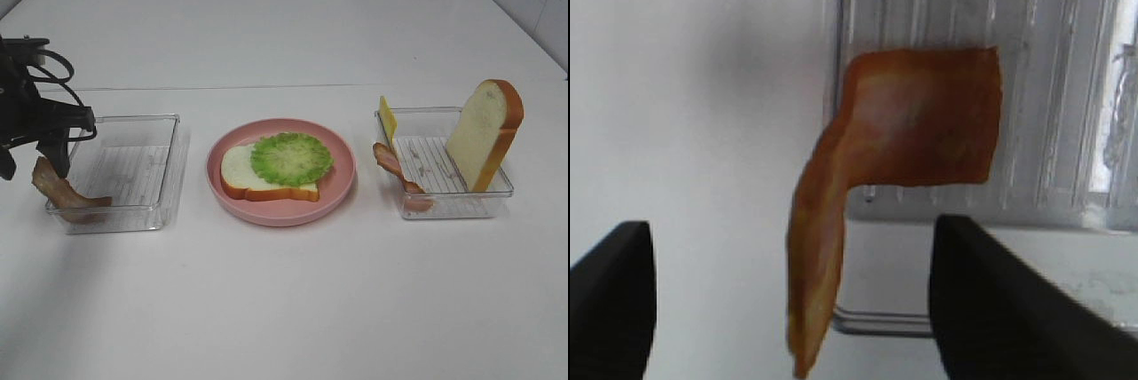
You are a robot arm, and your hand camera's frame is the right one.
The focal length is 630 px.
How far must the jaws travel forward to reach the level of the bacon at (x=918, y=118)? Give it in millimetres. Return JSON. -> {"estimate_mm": 76}
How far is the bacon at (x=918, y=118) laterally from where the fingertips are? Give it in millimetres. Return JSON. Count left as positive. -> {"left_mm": -41}
